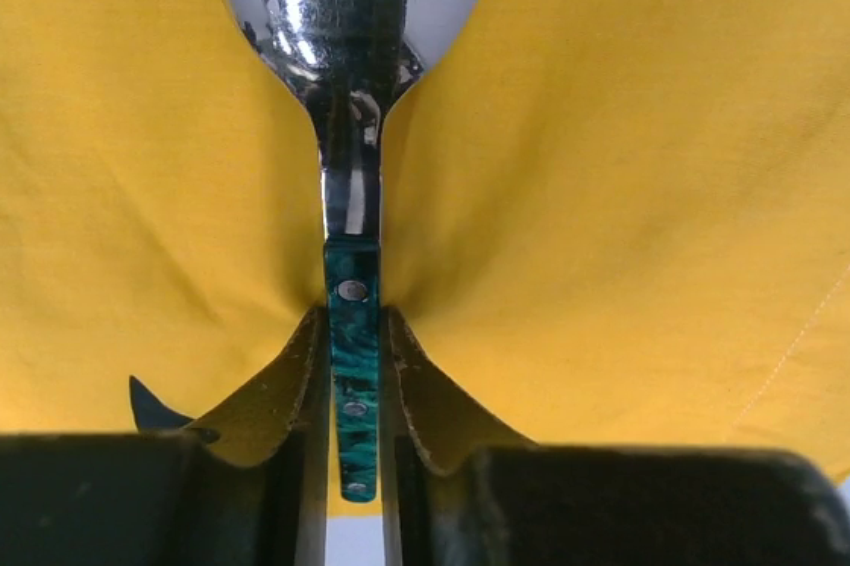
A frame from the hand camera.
(1) Which side of the fingers is the yellow cloth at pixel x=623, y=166 on, and how far over?
Solution: Right by 5.3 cm.
(2) What depth does the camera see the yellow cloth at?
Solution: 11.6 cm.
